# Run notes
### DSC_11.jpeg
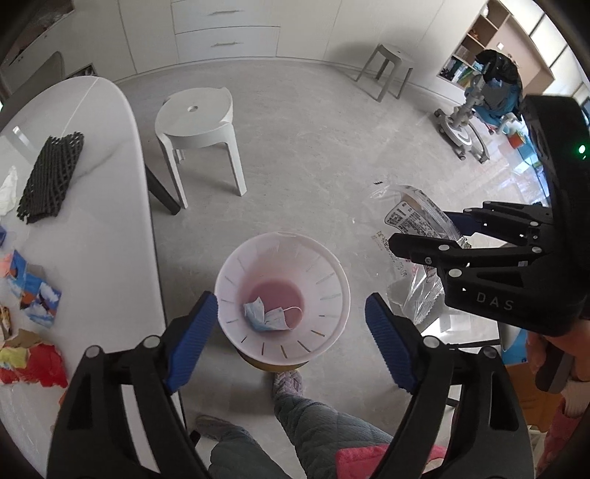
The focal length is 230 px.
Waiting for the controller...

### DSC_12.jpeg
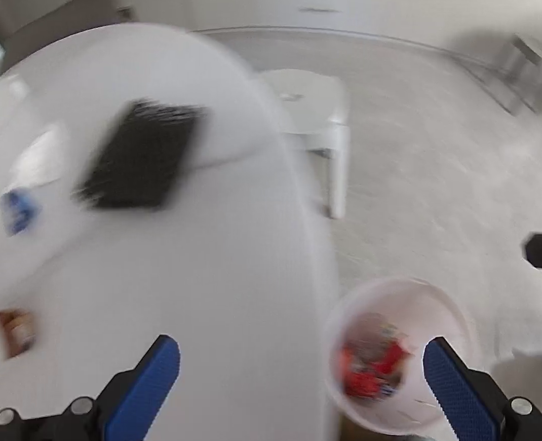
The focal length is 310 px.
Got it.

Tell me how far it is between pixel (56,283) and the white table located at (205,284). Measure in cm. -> 17.0 centimetres
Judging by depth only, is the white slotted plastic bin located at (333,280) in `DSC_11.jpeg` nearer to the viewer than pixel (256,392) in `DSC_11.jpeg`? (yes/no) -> yes
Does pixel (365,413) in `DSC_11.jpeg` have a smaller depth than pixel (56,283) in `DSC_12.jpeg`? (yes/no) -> no
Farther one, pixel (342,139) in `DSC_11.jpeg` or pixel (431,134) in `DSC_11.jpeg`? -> pixel (431,134) in `DSC_11.jpeg`
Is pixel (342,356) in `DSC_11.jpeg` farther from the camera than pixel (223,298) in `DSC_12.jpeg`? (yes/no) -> yes
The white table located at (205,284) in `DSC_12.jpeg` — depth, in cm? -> 25.1 centimetres
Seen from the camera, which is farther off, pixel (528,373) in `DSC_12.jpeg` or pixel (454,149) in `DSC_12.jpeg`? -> pixel (454,149) in `DSC_12.jpeg`
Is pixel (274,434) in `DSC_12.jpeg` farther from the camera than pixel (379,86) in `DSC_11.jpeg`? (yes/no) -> no
